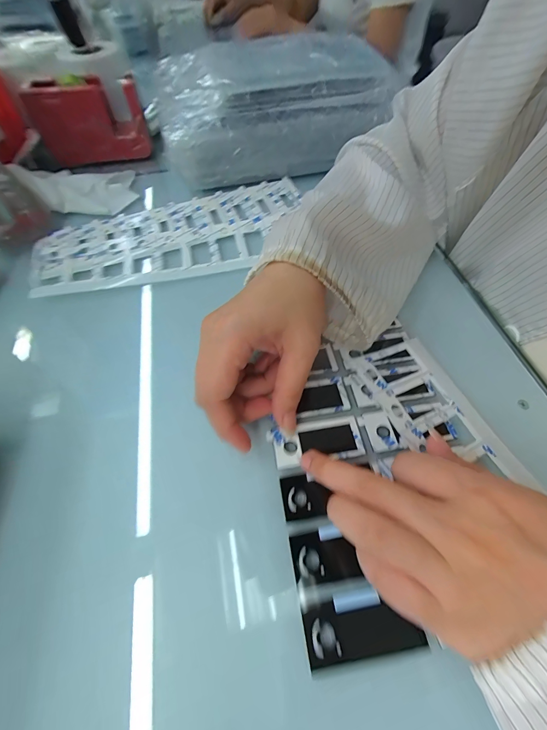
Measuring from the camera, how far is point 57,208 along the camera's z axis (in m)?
0.358

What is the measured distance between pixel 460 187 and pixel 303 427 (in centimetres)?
23.4

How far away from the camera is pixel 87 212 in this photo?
1.184 ft

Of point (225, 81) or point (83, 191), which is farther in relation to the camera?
point (83, 191)

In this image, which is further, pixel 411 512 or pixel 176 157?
pixel 176 157

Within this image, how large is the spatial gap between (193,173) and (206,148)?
2.9 cm

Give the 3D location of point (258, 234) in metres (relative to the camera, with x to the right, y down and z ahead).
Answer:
(-0.016, -0.141, 0.334)

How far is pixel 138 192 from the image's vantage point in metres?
0.384

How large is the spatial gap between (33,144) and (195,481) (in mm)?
712

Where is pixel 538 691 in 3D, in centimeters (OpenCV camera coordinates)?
(9.3, 11.5, 10.9)

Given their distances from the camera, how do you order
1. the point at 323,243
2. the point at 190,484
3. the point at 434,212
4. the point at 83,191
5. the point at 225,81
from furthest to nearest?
the point at 190,484 → the point at 83,191 → the point at 225,81 → the point at 434,212 → the point at 323,243

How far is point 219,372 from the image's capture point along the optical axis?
179 millimetres

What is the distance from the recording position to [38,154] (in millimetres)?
417

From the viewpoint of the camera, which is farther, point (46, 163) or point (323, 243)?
point (46, 163)

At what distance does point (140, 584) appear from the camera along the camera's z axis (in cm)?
75.1

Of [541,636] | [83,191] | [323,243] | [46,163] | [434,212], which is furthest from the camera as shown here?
[46,163]

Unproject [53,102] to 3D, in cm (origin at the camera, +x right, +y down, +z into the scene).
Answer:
(-26.4, -31.5, 37.2)

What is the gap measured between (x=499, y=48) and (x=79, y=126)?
44.0 cm

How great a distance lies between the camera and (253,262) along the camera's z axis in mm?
311

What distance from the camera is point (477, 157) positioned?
230 millimetres

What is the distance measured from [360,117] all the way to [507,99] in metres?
0.205

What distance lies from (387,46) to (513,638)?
0.989 metres

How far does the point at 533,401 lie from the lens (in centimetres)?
24.8
